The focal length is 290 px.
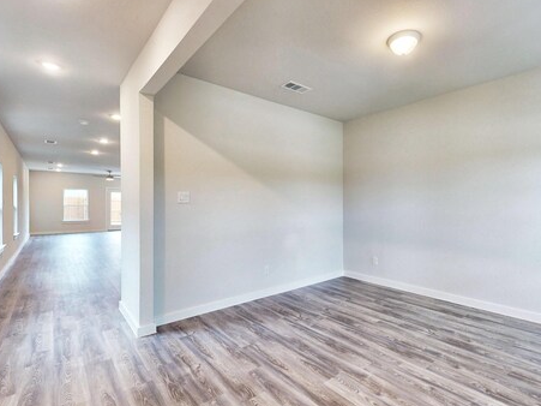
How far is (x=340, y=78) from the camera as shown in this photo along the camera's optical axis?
10.2 ft

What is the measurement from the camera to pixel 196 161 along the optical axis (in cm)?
331

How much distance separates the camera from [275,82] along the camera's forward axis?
3272mm

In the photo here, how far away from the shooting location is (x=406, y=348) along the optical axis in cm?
230

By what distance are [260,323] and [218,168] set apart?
1.74 metres

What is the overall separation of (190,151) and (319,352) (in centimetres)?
234

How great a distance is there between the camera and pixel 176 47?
203 cm

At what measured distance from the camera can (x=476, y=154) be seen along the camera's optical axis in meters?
3.09

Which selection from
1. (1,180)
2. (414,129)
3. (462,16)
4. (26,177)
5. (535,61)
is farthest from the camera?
(26,177)

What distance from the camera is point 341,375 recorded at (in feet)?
6.62

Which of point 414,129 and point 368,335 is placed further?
point 414,129

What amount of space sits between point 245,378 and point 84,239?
10.0 meters

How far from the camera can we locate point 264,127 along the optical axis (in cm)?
384

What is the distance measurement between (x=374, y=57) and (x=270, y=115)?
5.30 ft

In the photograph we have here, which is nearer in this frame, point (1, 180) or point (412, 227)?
point (412, 227)

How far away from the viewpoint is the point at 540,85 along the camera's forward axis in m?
2.59

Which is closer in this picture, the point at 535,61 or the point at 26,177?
the point at 535,61

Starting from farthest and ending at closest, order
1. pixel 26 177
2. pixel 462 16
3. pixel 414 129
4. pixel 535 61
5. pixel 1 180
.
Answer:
pixel 26 177, pixel 1 180, pixel 414 129, pixel 535 61, pixel 462 16

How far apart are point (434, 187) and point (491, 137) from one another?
83cm

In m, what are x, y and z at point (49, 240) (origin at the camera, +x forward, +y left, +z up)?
(10.14, 6.68, -1.18)

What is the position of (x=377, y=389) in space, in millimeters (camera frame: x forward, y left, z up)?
(1831, -707, -1222)

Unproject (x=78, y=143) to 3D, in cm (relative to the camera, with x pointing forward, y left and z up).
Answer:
(690, 398, 126)

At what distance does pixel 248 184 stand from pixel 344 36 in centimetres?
196
